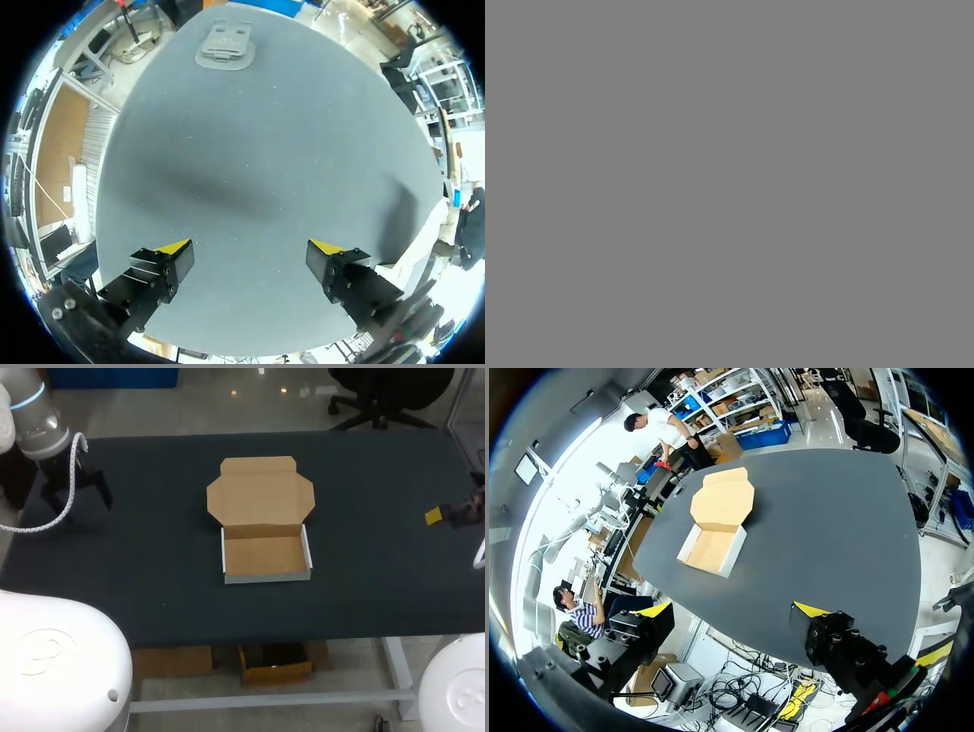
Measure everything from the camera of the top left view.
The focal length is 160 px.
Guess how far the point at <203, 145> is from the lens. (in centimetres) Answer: 17.3 centimetres
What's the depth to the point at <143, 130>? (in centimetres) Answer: 15.9 centimetres
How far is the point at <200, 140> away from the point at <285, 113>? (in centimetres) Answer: 11.2 centimetres
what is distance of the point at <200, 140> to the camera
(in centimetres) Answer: 17.2 centimetres
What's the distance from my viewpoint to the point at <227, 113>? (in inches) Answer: 6.9 inches
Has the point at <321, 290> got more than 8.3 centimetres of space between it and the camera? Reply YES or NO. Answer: YES
